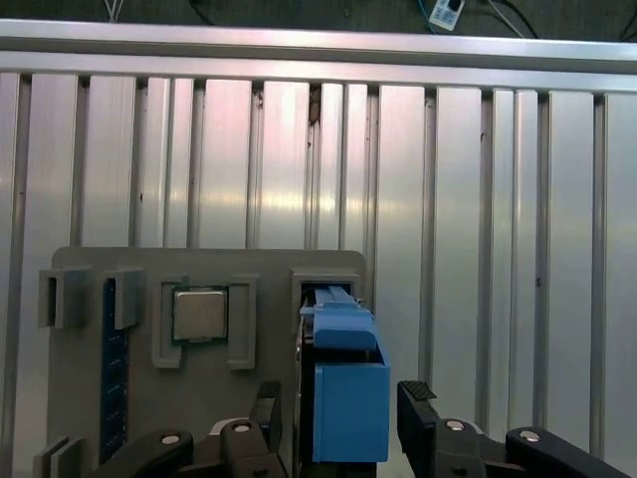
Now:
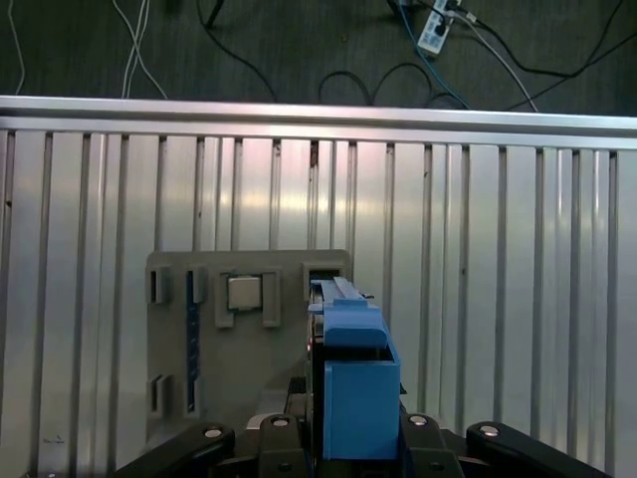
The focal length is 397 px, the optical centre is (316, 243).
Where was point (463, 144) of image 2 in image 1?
[539, 91]
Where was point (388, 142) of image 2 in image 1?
[427, 87]
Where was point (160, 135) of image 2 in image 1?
[80, 76]
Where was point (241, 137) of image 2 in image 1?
[203, 79]
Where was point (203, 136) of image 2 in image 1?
[146, 77]
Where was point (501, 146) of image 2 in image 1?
[597, 94]
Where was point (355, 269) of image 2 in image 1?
[378, 280]
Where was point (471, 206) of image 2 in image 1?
[552, 184]
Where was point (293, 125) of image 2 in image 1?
[282, 61]
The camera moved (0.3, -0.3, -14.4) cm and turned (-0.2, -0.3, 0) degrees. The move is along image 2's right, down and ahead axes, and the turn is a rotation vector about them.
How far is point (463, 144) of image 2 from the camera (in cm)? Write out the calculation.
Same point in image 1: (539, 91)
Lens distortion: small
Without the rotation = (539, 91) rotated by (0.2, 0.3, 0) degrees = (542, 89)
Disparity in x = 542 - 463 = 79 px
Pixels from centre = 542 - 316 = 226 px
Depth = (focal length · move right - pixels from centre · move ahead) / disparity = (397 · 0.3 - 226 · (-14.4)) / 79 = (119.1 - (-3254.4)) / 79 = 3373.5 / 79 = 42.7 cm
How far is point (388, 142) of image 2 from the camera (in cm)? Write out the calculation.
Same point in image 1: (427, 87)
Lens distortion: small
Without the rotation = (427, 87) rotated by (0.2, 0.3, 0) degrees = (429, 85)
Disparity in y = 85 - 142 = -57 px
Pixels from centre = 85 - 243 = -158 px
Depth = (focal length · move down - pixels from centre · move ahead) / disparity = (397 · (-0.3) - (-158) · (-14.4)) / (-57) = (-119.1 - 2275.2) / (-57) = -2394.3 / (-57) = 42.0 cm
